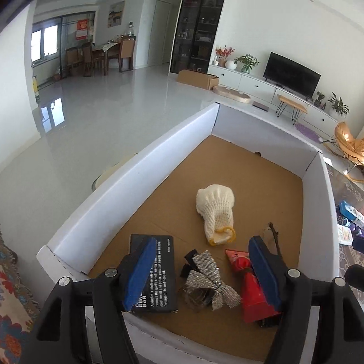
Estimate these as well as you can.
(1) The length of the cream knitted glove at pixel x=216, y=215 is what (centimeters)? Format: JSON
Solution: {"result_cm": 9.9}
(2) I'm curious how wide the cream knitted glove at pixel x=216, y=215 is. (Unit: centimeters) Format: JSON
Solution: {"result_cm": 5.2}
(3) I want to know how far the cream knitted glove at pixel x=216, y=215 is from the camera. (Unit: centimeters) Format: JSON
Solution: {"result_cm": 26.7}
(4) how far is it the glittery bow clip at pixel x=213, y=280 to the red packet at pixel x=251, y=285
(Unit: centimeters) Format: JSON
Solution: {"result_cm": 5.1}
(5) The cream knitted glove at pixel x=216, y=215 from the white-walled box at pixel x=138, y=179, distance (centimeters)? Format: JSON
Solution: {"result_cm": 13.1}
(6) In this picture, how far from the camera is the white-walled box at pixel x=138, y=179 (centimeters)? Format: JSON
Solution: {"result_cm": 24.1}
